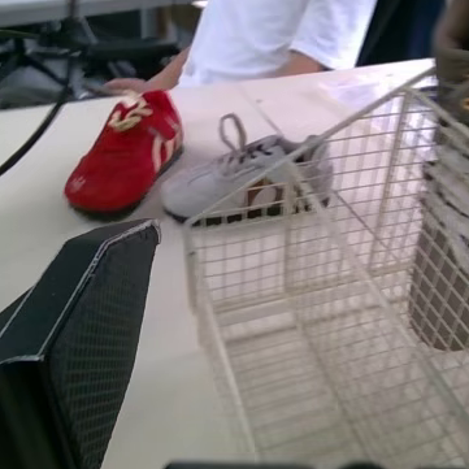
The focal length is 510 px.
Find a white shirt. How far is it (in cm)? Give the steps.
Position in the image: (309, 5)
Edge pixels: (199, 22), (375, 2)
Size in the image = √((375 − 199)² + (22 − 2)²) = 177 px
Real size ≈ 33.5 cm
Distance from the camera = focal length × real size ÷ size in the image = 510 × 33.5 ÷ 177 = 96.5 cm
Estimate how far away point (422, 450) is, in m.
0.280
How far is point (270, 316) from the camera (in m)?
0.362
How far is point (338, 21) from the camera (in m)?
0.913
